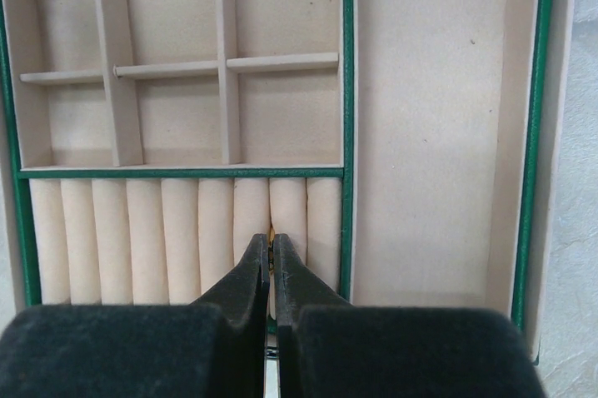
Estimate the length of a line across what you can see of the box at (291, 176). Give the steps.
Physical size ≈ 22.3 cm
Endpoints: (1, 176), (554, 176)
Size in pixels = 554 - 1 = 553 px
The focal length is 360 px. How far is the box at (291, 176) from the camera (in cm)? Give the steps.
Distance from the camera = focal length * physical size / size in pixels = 360 * 22.3 / 553 = 14.5 cm
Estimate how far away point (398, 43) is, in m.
0.145
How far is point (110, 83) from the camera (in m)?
0.150
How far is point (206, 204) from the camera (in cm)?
15.3
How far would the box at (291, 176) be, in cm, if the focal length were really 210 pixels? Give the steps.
Distance from the camera = focal length * physical size / size in pixels = 210 * 22.3 / 553 = 8.5 cm
